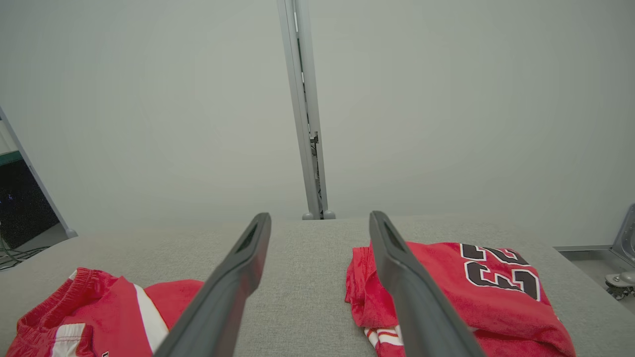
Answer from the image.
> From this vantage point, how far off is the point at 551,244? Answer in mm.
~773mm
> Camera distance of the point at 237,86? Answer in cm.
~67.4cm
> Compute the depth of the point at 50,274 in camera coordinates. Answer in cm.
~42.6cm
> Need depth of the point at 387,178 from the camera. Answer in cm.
~75.0cm
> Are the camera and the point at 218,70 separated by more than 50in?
Nope
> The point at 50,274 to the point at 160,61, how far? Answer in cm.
~57.2cm
